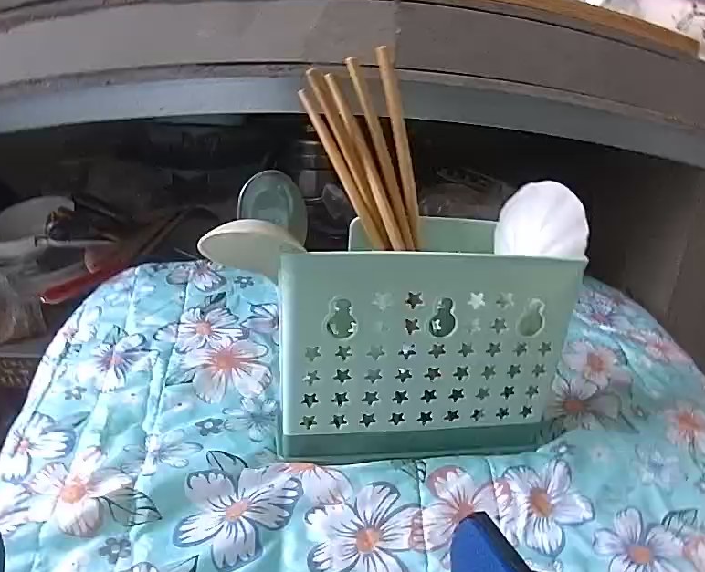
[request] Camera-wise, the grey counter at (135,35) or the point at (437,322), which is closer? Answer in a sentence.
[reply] Comparing the grey counter at (135,35) with the point at (437,322), the nearer to the camera is the point at (437,322).
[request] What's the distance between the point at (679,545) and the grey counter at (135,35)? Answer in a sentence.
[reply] Measured point to point, the point at (679,545) and the grey counter at (135,35) are 53.2 centimeters apart.
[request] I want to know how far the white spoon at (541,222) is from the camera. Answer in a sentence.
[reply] The white spoon at (541,222) sits 33.2 centimeters from the camera.
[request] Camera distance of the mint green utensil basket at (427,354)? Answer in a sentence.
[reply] The scene depth at the mint green utensil basket at (427,354) is 32.5 centimeters.
